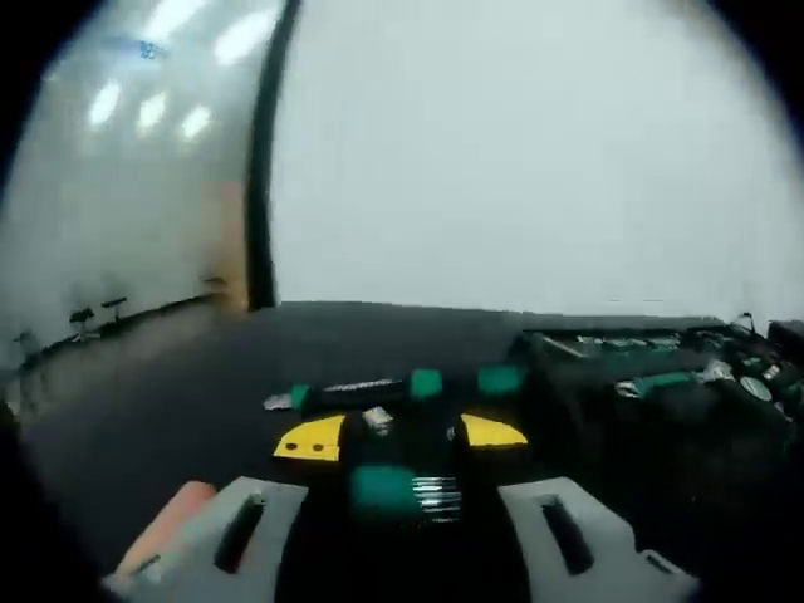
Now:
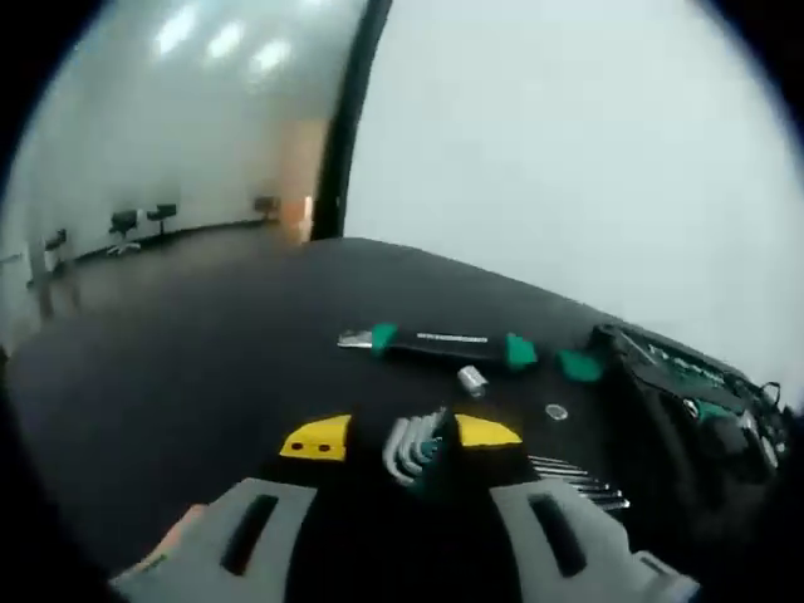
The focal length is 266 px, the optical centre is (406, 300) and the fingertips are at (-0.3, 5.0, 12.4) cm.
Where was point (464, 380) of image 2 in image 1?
[368, 420]
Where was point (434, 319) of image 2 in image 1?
[345, 371]
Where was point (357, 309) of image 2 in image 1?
[281, 373]
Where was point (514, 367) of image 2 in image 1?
[415, 401]
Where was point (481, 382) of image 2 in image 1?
[386, 419]
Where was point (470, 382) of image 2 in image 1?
[374, 421]
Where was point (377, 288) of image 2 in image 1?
[301, 351]
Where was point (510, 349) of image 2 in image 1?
[413, 384]
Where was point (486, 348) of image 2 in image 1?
[392, 387]
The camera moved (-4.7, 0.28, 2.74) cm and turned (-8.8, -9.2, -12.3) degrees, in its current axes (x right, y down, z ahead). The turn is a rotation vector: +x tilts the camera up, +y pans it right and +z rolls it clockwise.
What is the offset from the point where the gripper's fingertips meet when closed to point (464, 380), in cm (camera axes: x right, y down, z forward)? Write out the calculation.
In image 1: (368, 420)
Lens distortion: too large to triangulate
Estimated depth ≈ 15.8 cm
Right of the camera ≈ 3.6 cm
Down from the camera ≈ 4.9 cm
From the fingertips = (right, down, depth) - fingertips = (3.6, 4.9, 15.8) - (-0.3, 5.0, 12.4) = (3.9, -0.1, 3.4) cm
Between the fingers? no
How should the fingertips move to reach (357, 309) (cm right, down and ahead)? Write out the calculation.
In image 1: (281, 373)
Lens distortion: too large to triangulate
Estimated depth ≈ 23.6 cm
Right of the camera = (x - centre x) * depth / focal length = (357 - 406) * 23.6 / 266 = -4.3 cm
Down from the camera = (y - centre y) * depth / focal length = (309 - 300) * 23.6 / 266 = 0.8 cm
From the fingertips = (right, down, depth) - fingertips = (-4.3, 0.8, 23.6) - (-0.3, 5.0, 12.4) = (-4.0, -4.2, 11.2) cm
Between the fingers? no
